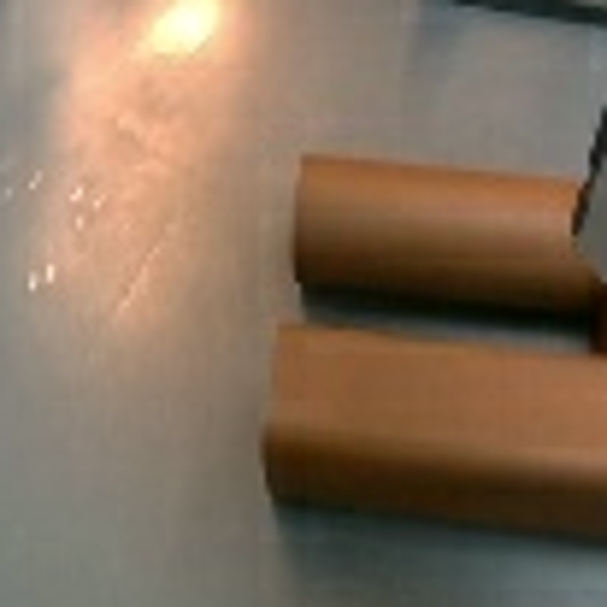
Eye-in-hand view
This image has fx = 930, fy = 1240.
1. Depth reading at point <114, 14> in cm? Number only.
27.8
2. What's the spatial distance between point <91, 433> and point <551, 55> in cm? Number only.
14.9
3. Could you estimate how far point <2, 97> is from the camera in cm? Number only.
26.7
4. What's the depth of point <551, 55> in this frame in cm? Number only.
26.2
